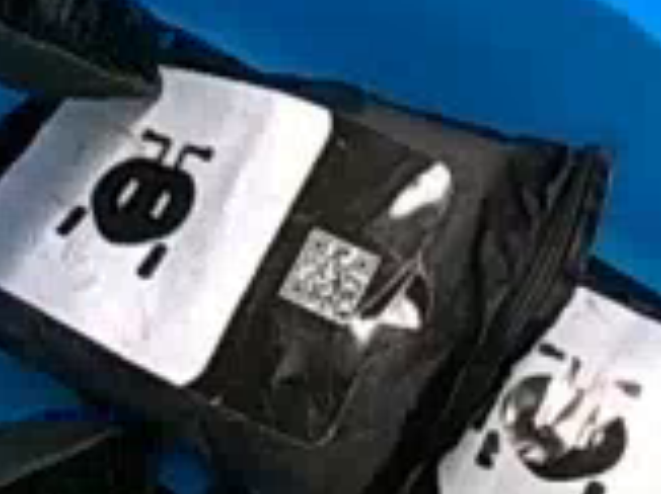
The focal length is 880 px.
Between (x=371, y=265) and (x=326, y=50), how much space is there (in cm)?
7.0

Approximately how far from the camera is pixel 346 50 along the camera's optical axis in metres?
0.204

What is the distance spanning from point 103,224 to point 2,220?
2.3 cm

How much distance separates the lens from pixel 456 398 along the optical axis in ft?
0.511

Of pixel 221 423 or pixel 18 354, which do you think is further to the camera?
pixel 18 354

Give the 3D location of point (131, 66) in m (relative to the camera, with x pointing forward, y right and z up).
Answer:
(0.175, -0.037, 0.035)

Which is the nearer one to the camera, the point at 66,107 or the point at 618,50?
the point at 618,50

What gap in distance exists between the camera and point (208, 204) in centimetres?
17.2

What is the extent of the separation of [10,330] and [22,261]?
0.014m

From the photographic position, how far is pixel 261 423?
0.157 metres

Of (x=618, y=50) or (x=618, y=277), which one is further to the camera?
(x=618, y=277)

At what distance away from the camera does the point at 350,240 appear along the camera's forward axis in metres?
0.161

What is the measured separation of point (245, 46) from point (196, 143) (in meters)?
0.050

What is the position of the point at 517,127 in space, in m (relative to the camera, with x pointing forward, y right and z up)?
(0.194, 0.042, 0.027)

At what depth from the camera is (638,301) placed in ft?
0.596

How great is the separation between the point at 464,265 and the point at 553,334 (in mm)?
32

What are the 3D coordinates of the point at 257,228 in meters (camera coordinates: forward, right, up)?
(0.167, -0.013, 0.003)

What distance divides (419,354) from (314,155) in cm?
4.3

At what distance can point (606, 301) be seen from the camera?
17.9cm

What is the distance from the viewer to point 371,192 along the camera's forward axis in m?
0.163

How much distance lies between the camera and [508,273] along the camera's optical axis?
0.520 ft
